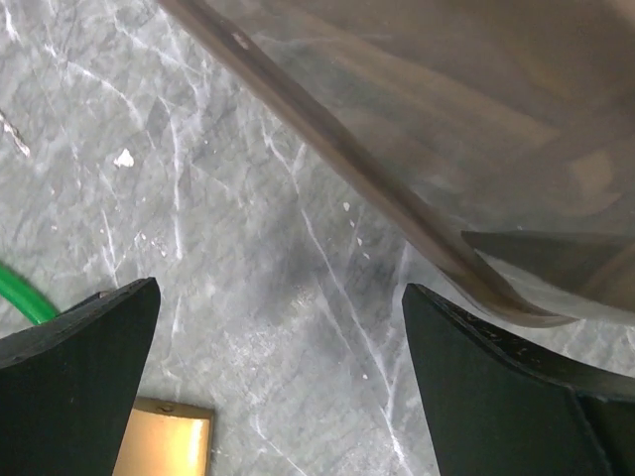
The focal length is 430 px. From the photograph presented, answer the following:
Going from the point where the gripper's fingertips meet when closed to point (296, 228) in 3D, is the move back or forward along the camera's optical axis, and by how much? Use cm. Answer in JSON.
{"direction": "forward", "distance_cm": 9.5}

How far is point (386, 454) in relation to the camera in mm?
239

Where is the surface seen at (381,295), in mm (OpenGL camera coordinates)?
(35, -32, -239)

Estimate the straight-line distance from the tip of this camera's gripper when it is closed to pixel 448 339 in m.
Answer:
0.062

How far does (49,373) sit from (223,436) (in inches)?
7.44

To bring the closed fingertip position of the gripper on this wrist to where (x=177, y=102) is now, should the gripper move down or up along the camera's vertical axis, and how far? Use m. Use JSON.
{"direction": "up", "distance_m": 0.099}

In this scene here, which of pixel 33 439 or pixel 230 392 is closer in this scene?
pixel 33 439

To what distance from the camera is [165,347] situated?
25.2 cm

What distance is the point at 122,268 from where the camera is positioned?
254 millimetres

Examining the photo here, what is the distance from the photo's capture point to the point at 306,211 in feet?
0.797

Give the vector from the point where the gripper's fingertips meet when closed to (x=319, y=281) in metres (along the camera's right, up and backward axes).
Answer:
(0.014, -0.006, -0.094)

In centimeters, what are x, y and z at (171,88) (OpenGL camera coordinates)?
(-8.7, 8.9, -25.1)

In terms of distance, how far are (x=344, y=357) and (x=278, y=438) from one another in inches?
2.44

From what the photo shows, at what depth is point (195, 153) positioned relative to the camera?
0.818ft

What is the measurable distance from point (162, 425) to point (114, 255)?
10.4 centimetres

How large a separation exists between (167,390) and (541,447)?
0.230m

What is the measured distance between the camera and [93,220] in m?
0.256

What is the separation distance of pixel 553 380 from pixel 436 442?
5.6 centimetres

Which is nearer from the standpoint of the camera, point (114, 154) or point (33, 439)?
point (33, 439)

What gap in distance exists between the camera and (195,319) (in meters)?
0.250

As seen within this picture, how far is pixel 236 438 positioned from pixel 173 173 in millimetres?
161

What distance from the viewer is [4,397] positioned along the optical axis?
0.228ft

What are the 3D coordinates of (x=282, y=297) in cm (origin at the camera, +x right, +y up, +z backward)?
(-2.0, -3.4, -24.4)

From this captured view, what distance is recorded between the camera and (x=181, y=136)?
0.250 metres

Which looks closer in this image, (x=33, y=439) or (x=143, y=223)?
(x=33, y=439)
